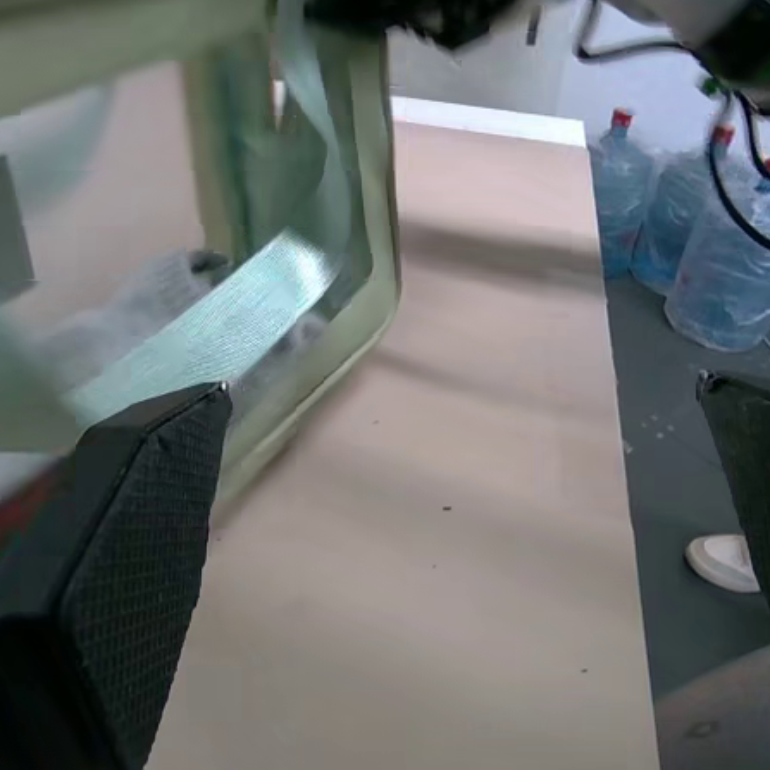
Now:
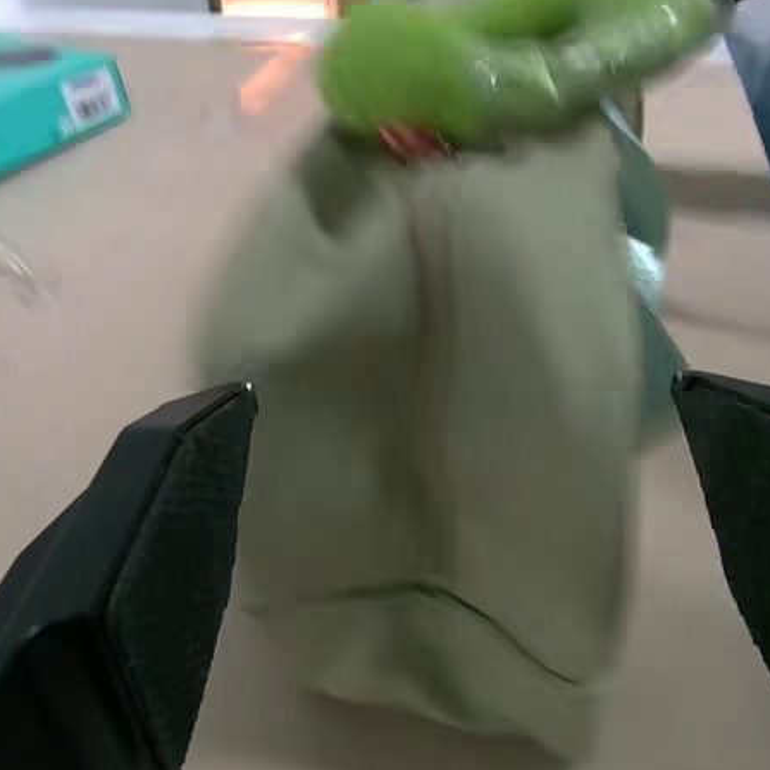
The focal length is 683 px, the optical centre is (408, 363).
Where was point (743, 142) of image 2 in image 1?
[582, 221]
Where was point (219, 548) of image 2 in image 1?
on the gripper
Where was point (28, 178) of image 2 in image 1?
out of view
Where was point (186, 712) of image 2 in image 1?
on the gripper
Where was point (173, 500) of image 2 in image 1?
on the gripper
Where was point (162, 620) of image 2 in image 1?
on the gripper
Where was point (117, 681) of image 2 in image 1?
on the gripper
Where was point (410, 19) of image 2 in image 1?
out of view
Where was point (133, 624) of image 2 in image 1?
on the gripper
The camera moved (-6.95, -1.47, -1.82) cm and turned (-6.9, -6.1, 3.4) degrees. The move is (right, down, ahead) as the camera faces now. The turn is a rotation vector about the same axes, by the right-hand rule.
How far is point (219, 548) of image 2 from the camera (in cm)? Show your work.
Same point in image 1: it moves with the camera, so can't triangulate
Depth by eye ≈ 8.3 cm
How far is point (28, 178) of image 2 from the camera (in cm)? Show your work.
Same point in image 1: out of view, so can't triangulate
Depth by eye ≈ 45.6 cm
